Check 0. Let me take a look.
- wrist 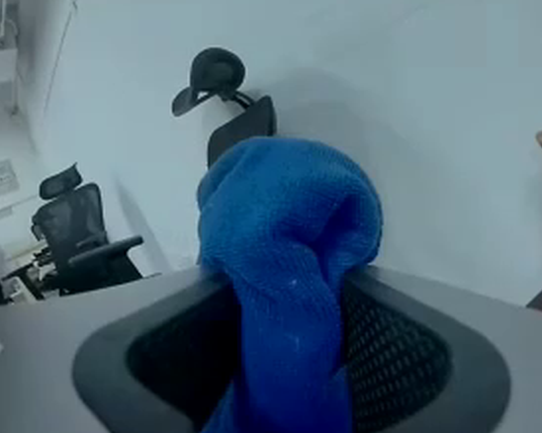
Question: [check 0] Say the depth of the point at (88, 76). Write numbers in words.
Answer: one thousand six hundred fifty-two millimetres

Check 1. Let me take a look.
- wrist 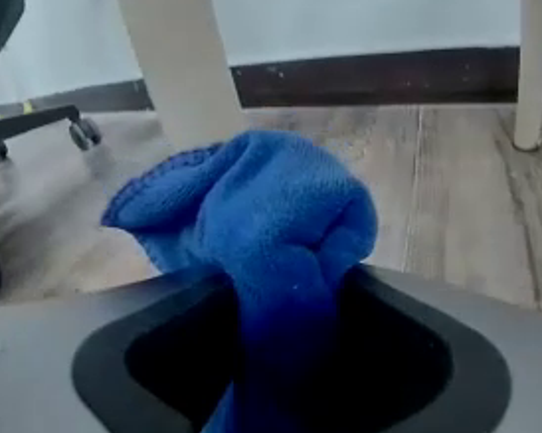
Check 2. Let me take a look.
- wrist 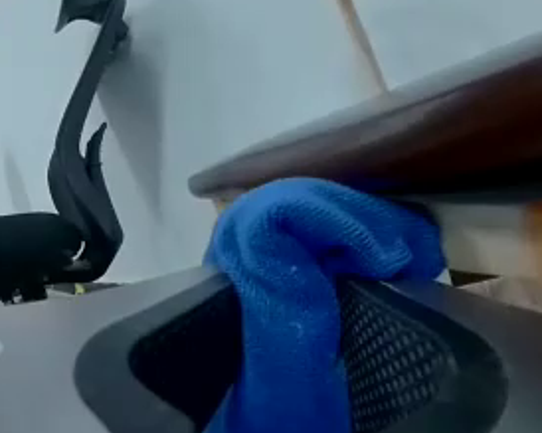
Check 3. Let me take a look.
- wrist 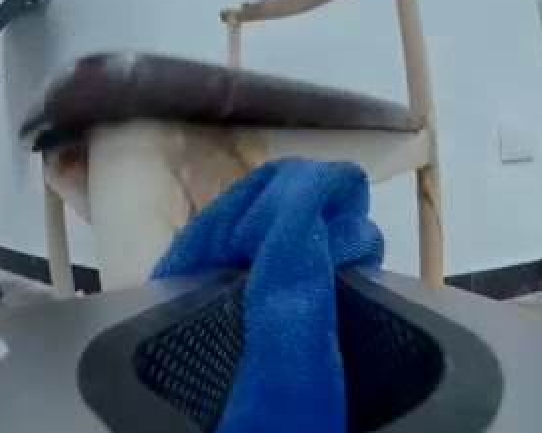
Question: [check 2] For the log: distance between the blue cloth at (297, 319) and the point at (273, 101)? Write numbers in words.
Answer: six hundred forty-four millimetres

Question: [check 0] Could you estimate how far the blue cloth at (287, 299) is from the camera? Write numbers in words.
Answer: ninety-eight millimetres

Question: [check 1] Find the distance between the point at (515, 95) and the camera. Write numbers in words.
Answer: three hundred six millimetres

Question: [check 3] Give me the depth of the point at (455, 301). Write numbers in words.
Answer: seventy-seven millimetres

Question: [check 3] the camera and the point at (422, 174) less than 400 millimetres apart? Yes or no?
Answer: yes

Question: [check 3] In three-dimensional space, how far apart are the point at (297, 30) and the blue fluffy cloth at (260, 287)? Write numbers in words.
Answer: six hundred fifty millimetres

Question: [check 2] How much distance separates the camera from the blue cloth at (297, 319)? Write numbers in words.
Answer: ninety-seven millimetres

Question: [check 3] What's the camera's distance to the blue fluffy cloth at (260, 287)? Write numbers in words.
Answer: one hundred two millimetres

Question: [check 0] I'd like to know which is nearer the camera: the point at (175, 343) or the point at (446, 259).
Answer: the point at (175, 343)

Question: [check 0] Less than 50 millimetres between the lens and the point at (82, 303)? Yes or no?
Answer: no

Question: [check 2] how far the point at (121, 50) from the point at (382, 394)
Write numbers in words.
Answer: one thousand one hundred fifteen millimetres

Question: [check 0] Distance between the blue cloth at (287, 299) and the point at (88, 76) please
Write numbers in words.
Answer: two thousand one hundred fifty-nine millimetres

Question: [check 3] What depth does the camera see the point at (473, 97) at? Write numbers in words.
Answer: five hundred thirty-one millimetres

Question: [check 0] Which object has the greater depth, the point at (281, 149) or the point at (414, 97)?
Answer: the point at (414, 97)

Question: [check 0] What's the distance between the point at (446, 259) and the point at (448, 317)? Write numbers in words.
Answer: seven hundred ninety-five millimetres

